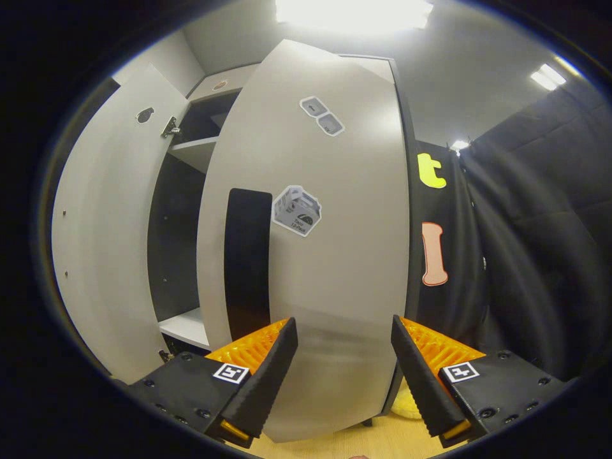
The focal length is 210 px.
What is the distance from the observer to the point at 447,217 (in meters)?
0.798

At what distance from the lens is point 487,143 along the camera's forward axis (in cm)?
67.6

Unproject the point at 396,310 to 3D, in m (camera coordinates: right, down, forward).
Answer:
(0.113, 0.119, 0.225)

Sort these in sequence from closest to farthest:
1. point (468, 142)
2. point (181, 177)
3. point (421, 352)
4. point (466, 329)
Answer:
point (421, 352) < point (181, 177) < point (466, 329) < point (468, 142)

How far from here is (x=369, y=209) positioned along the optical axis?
23.8cm

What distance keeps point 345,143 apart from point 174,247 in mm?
514

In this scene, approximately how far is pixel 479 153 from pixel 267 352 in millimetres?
1282

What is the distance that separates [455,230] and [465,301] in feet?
1.295

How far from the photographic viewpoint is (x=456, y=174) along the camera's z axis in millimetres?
886

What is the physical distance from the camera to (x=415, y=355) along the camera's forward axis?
78mm

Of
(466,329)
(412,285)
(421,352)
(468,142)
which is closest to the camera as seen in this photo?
(421,352)

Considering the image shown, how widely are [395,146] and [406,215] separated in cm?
11.7

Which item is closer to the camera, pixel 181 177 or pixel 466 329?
pixel 181 177

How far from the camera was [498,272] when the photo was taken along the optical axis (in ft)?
1.931

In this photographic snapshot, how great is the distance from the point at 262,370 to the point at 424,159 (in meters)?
1.185

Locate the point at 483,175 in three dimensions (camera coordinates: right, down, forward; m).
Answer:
(0.899, -0.336, 0.728)

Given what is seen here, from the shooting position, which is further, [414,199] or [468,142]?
[468,142]

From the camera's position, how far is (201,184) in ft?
1.968

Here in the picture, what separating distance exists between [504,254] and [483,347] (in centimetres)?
52.5

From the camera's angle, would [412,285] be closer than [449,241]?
Yes

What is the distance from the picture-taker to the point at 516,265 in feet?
1.609

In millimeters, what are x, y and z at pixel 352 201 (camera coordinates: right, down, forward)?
(55, -39, 238)

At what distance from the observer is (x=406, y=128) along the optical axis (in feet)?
0.830
